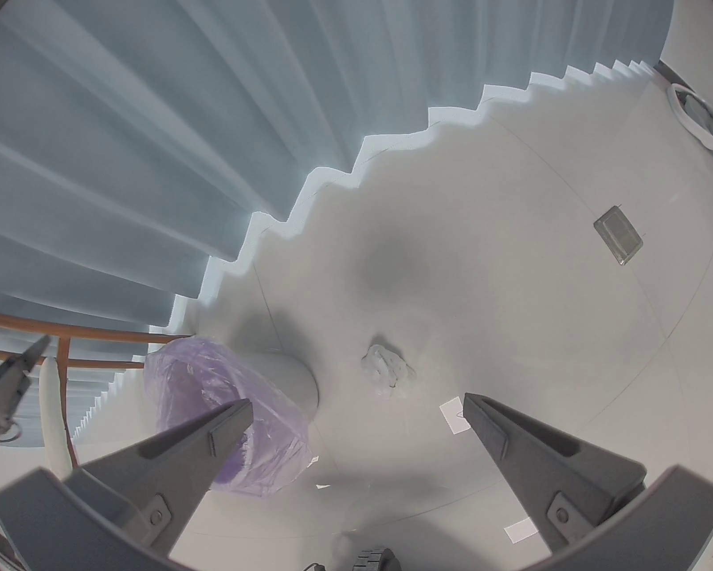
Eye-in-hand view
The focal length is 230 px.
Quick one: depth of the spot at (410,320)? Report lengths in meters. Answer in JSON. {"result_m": 0.445}
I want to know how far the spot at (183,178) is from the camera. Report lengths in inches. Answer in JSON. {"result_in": 15.6}
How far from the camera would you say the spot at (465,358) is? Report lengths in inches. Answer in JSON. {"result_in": 15.5}
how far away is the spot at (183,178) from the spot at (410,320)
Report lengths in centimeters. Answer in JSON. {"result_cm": 56.8}
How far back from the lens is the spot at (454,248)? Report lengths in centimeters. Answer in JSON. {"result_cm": 45.5}
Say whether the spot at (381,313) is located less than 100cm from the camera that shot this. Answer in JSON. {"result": true}
